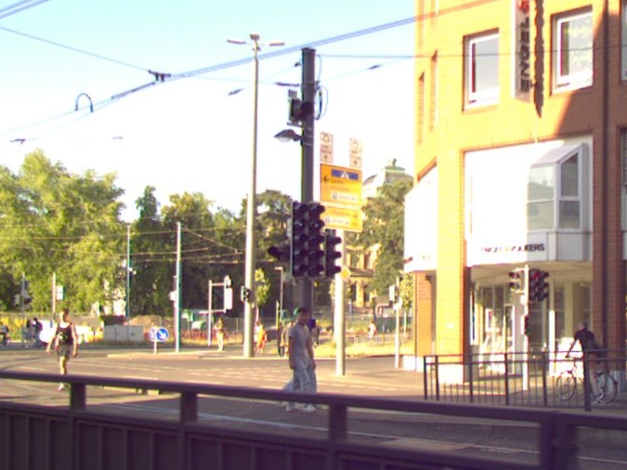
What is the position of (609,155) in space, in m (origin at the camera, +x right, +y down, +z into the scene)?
(7.55, -1.97, 23.40)

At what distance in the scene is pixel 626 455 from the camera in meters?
10.7

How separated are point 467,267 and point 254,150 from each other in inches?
748

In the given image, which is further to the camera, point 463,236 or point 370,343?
point 370,343

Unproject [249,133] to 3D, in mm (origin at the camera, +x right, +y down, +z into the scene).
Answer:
(-2896, -4526, 43273)

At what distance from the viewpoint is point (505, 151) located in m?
25.8

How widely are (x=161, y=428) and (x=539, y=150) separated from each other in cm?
1476

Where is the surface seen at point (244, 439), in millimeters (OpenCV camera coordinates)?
(-926, 2713, 12552)

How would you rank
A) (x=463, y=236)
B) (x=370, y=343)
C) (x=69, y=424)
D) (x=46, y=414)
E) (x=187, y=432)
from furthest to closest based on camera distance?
(x=370, y=343) → (x=463, y=236) → (x=46, y=414) → (x=69, y=424) → (x=187, y=432)

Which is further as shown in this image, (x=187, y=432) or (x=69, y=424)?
(x=69, y=424)

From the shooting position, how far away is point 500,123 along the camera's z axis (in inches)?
1011

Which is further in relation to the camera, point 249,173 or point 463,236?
point 249,173

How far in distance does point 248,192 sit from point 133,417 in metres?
27.0

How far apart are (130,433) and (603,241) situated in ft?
46.8

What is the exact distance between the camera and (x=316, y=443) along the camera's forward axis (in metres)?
12.0

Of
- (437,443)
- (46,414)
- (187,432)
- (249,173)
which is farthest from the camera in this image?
(249,173)

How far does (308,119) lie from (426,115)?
12909mm

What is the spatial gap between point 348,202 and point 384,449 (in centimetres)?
1856

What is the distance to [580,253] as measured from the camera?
23711mm

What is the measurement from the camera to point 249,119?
4338 cm

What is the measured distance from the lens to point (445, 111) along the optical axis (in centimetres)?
2721

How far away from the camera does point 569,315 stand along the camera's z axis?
31.4 meters

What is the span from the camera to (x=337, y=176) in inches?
1147
